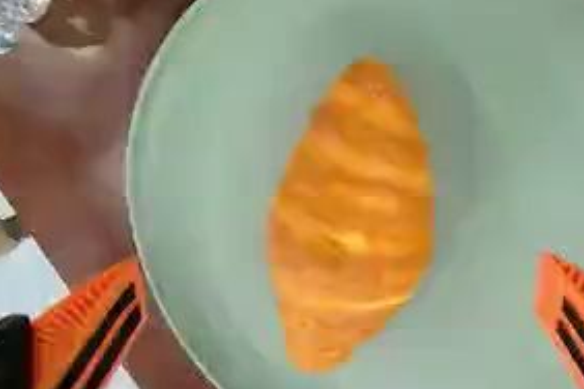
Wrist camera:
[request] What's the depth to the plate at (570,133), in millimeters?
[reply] 185
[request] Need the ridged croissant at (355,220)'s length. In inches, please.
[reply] 5.0
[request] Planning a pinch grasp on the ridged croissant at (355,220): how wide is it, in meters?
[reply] 0.066
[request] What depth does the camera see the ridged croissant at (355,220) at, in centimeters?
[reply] 18.5
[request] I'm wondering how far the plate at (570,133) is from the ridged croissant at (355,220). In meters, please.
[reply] 0.087
